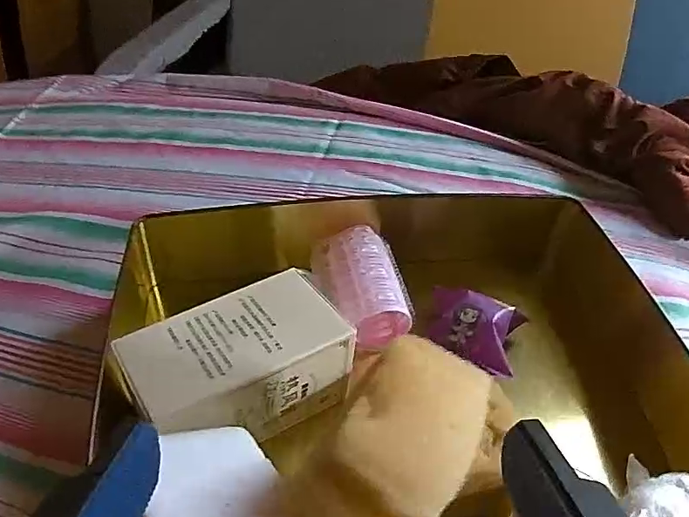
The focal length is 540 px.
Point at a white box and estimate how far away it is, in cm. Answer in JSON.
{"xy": [255, 359], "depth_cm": 21.7}
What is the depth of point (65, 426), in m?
0.244
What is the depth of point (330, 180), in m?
0.411
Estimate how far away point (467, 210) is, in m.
0.321
